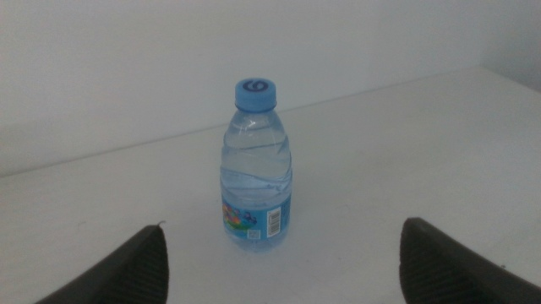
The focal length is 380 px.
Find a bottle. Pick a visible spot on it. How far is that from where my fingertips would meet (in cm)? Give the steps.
Where the fingertips would meet: pixel (283, 251), depth ≈ 11.9 cm
Bottle: pixel (256, 154), depth ≈ 31.1 cm
Forward = object depth − fingertip depth = 31.1 − 11.9 = 19.2 cm
Right of the fingertips ≈ -1.5 cm
Down from the fingertips ≈ -2.9 cm
Straight-line distance = √(forward² + right² + down²) = √(19.2² + (-1.5)² + (-2.9)²) = 19.5 cm
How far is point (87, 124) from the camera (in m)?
0.47
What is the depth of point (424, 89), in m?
0.69
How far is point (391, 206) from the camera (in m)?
0.44
